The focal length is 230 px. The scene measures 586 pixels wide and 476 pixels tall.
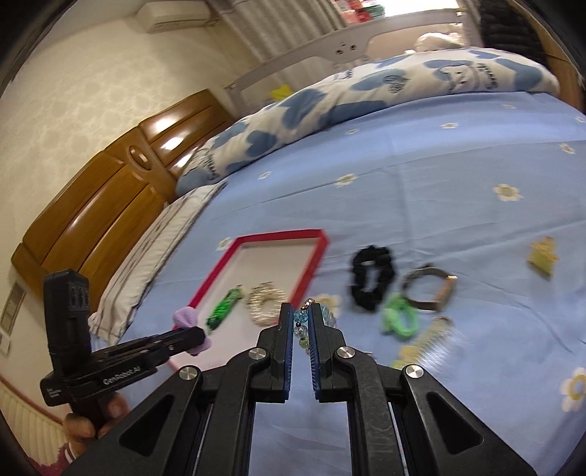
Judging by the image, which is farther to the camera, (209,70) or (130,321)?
(209,70)

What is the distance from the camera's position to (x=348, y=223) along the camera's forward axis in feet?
1.19

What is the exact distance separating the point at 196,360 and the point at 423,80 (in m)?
1.01

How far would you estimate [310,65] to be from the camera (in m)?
1.13

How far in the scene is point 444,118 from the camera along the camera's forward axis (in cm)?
45.8

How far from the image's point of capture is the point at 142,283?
1.886 feet

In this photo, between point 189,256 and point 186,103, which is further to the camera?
point 186,103

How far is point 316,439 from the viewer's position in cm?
15.7

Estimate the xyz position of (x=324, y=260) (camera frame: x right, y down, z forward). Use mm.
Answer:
(40, 13, 334)

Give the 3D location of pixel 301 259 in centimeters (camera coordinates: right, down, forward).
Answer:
(0.6, 1.2, 35.7)

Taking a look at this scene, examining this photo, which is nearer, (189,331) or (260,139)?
(189,331)

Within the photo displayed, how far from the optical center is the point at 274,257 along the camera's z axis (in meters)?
0.39

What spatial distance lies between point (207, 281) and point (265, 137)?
26.63 inches

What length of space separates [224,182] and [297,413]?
884 mm

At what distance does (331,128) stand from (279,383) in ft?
2.87

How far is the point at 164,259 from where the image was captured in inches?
25.46

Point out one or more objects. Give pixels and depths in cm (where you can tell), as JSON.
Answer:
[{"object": "clear hair comb", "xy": [436, 341]}, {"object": "green bow clip", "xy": [399, 319], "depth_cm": 20.5}, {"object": "metal clasp", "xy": [427, 289], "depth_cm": 22.0}, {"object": "gold ornament", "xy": [542, 255]}]

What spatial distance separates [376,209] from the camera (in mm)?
352
